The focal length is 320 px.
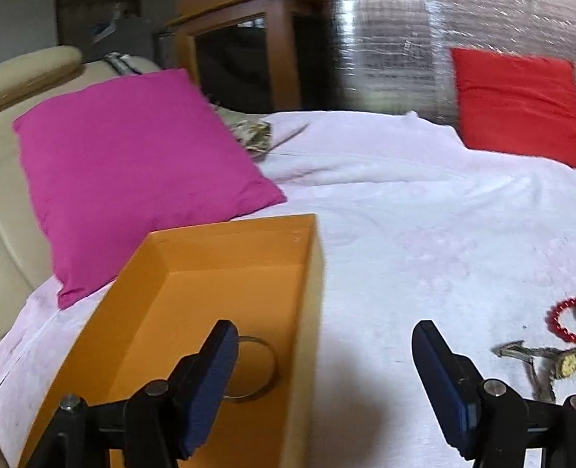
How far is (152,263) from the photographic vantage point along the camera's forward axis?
34.9cm

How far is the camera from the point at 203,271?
1.207ft

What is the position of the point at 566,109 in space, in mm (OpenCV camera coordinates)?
(755, -361, 565)

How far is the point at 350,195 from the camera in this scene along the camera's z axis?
512 mm

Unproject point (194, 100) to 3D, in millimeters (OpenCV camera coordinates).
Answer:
(-180, -250, 537)

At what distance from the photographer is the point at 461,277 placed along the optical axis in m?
0.291

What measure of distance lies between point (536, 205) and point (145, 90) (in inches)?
27.25

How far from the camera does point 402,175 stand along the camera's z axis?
52.9 cm

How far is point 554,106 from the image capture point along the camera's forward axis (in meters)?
0.579

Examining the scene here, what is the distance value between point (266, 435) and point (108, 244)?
0.325 meters

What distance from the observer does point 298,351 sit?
184 mm

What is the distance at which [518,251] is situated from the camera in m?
0.302

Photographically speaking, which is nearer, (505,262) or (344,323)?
(344,323)

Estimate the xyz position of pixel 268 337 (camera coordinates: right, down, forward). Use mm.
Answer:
(-19, 91, 267)

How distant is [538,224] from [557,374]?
253mm

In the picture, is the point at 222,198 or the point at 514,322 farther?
the point at 222,198

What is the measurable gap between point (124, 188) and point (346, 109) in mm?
858

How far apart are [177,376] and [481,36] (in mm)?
1075

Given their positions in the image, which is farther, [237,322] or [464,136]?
[464,136]

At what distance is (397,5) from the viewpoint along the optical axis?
75.4 cm

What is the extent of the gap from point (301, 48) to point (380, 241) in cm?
75.9

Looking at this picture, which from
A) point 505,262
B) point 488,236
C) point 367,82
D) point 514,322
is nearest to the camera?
point 514,322

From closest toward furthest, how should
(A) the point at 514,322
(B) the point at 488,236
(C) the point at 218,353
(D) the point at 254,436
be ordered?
(C) the point at 218,353 → (D) the point at 254,436 → (A) the point at 514,322 → (B) the point at 488,236
